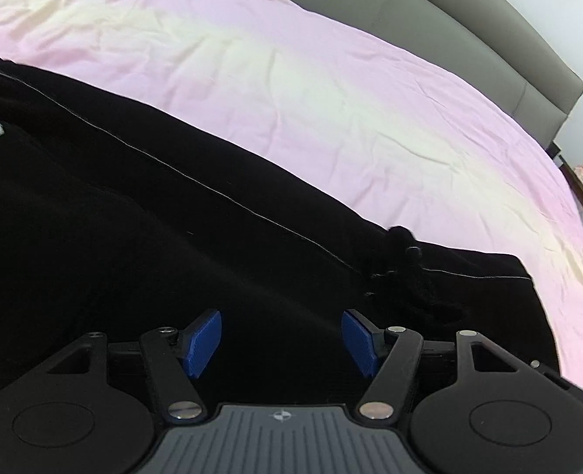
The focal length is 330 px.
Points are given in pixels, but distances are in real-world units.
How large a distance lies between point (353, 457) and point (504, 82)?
1344 millimetres

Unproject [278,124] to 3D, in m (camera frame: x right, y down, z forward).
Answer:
(-0.015, -0.139, 0.388)

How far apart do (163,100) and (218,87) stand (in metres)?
0.083

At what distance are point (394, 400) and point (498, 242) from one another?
51.1cm

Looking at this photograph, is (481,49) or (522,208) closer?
(522,208)

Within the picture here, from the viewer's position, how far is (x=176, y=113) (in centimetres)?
32.6

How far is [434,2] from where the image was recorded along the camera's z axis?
82.1 centimetres

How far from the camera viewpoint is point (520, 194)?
0.600m

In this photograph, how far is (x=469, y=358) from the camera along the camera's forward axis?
0.248ft

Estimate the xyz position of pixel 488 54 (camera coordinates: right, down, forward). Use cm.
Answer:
(72.4, -65.9, 88.8)

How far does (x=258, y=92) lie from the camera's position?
412mm

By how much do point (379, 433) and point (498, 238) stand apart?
20.84 inches

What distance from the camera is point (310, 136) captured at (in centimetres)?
40.1

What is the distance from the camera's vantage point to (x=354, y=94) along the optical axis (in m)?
0.513

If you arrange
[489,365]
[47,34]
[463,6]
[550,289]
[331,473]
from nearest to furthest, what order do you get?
[331,473], [489,365], [47,34], [550,289], [463,6]

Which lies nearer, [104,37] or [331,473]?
[331,473]

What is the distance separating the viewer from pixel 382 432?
5.4 cm
